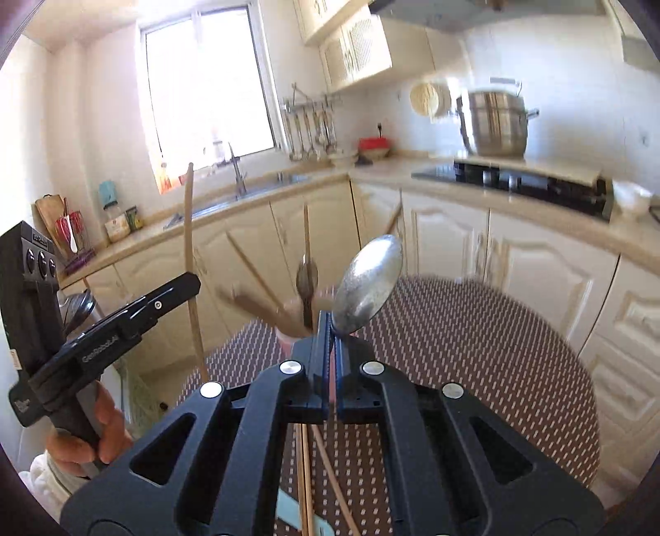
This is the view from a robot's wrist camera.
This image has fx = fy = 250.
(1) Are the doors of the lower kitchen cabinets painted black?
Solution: No, they are cream.
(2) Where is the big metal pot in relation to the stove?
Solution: The pot is on a light-coloured board or cover at the back of the stove.
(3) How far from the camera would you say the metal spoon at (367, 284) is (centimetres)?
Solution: Roughly 9.5cm.
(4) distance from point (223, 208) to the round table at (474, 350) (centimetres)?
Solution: About 110.6cm apart.
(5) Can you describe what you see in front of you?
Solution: A kitchen with cream cabinets, a window and a stove, where a black gripper is over a round table with a patterned cover, near a cup of upright utensils, while a hand holds another gripper device on the left.
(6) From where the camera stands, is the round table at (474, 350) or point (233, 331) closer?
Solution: The round table at (474, 350) is closer.
